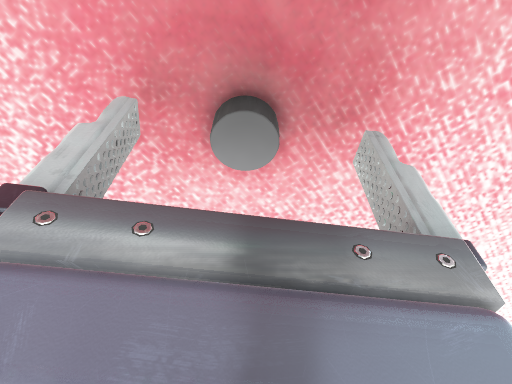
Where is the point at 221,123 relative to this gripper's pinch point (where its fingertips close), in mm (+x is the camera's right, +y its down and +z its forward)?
(-16, -6, 7)

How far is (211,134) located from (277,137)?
0.04m

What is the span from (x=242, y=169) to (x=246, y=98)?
0.04 m

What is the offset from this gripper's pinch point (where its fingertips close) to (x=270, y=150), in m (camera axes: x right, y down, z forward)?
(0.010, 0.007, 0.017)

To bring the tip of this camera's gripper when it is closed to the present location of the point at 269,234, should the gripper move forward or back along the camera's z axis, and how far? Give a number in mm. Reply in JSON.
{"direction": "back", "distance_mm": 86}

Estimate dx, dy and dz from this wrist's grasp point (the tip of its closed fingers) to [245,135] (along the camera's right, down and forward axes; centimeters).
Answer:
(-0.4, 0.0, 1.1)

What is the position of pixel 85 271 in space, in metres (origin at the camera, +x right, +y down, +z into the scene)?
(-0.033, 0.015, 0.061)

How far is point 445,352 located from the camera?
5.7 cm

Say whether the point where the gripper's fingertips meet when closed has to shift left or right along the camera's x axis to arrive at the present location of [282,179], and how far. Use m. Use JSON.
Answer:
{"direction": "right", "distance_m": 0.020}

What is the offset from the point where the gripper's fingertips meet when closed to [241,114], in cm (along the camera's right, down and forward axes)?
(-0.5, -1.0, 0.3)

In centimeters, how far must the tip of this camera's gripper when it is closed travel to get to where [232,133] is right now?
1.5

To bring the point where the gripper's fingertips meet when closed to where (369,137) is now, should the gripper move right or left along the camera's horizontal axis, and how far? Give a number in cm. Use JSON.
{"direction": "right", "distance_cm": 5.6}

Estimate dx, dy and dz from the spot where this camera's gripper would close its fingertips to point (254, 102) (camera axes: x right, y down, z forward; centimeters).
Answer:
(0.1, -1.8, 1.1)

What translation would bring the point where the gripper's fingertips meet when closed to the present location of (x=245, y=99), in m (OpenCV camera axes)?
(-0.004, -0.020, 0.012)

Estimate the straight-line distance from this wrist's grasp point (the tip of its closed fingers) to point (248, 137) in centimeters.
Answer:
1.2

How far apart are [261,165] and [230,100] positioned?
1.57 inches

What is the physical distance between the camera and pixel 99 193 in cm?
12.0

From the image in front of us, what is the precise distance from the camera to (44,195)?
0.245 ft

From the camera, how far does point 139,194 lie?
0.736 ft

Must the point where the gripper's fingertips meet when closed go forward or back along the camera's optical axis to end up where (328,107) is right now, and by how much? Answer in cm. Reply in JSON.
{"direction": "forward", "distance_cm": 2.2}
